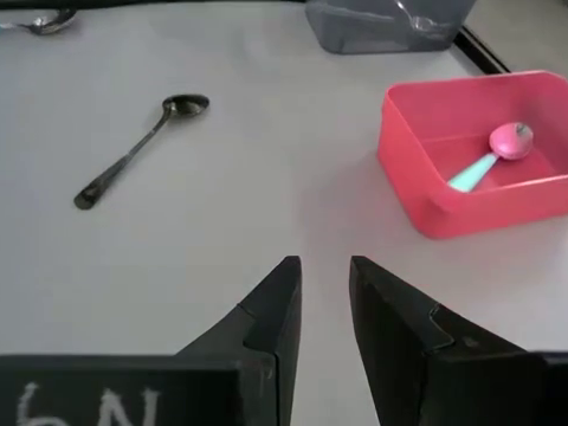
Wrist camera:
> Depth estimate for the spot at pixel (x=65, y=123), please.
36.4 cm
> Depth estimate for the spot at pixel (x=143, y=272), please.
27.4 cm
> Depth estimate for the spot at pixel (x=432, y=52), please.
48.4 cm
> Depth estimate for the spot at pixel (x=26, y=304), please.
25.6 cm
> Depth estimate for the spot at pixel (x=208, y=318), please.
25.7 cm
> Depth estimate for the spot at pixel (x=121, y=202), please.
31.1 cm
